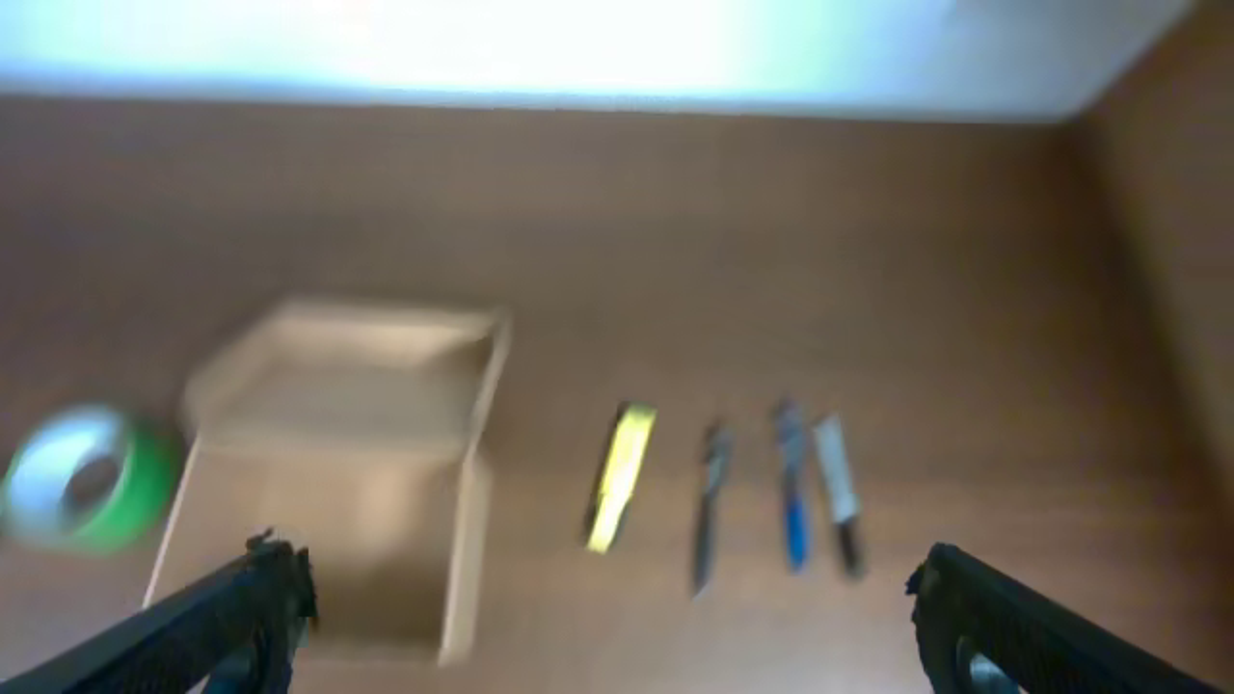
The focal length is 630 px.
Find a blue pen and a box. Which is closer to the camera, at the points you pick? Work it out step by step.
Blue pen: pixel (791, 425), depth ≈ 55.8 cm
Box: pixel (336, 405), depth ≈ 48.0 cm
Comparison: 48.0 < 55.8
Answer: box
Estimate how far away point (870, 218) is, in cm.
65.8
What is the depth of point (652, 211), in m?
0.647
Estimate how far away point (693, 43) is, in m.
0.634
